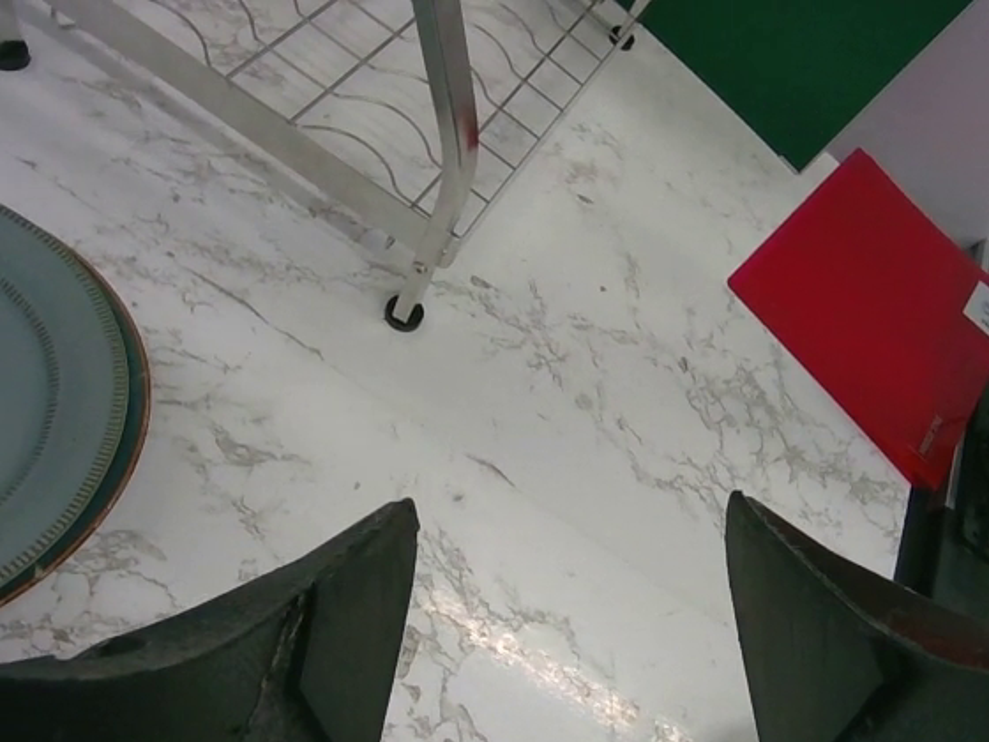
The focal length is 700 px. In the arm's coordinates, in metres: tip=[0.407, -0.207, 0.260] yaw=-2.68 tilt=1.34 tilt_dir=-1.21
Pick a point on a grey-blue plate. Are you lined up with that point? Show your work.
Grey-blue plate: at (64, 366)
Where the gripper would land if it went straight down: (388, 651)
Gap right in the image ~ -0.167 m
Gap up in the image ~ 0.112 m
Image right, in the arm's axes = (cos(yaw), sin(yaw)) = (cos(-2.68), sin(-2.68)) = (-0.895, -0.445)
Image up, in the arm's axes = (-sin(yaw), cos(yaw)) = (0.445, -0.895)
Move = gap right * image right + gap up * image up = -0.167 * (-0.895, -0.445) + 0.112 * (0.445, -0.895) = (0.199, -0.026) m
New position = tip + move = (0.407, -0.207) + (0.199, -0.026) = (0.606, -0.233) m
Length of the move = sqrt(0.199**2 + (-0.026)**2) = 0.201 m
Lined up (within 0.02 m)? 0.201 >= 0.02, so no
